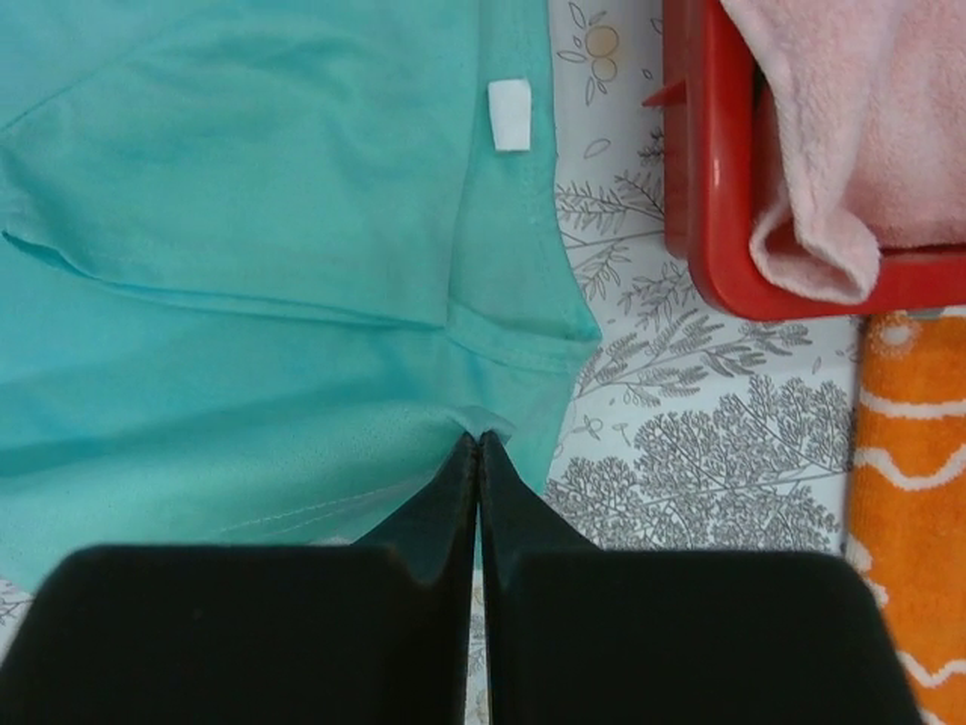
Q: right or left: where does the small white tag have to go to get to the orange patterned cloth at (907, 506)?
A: right
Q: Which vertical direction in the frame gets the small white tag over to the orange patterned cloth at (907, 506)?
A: down
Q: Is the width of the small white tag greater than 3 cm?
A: no
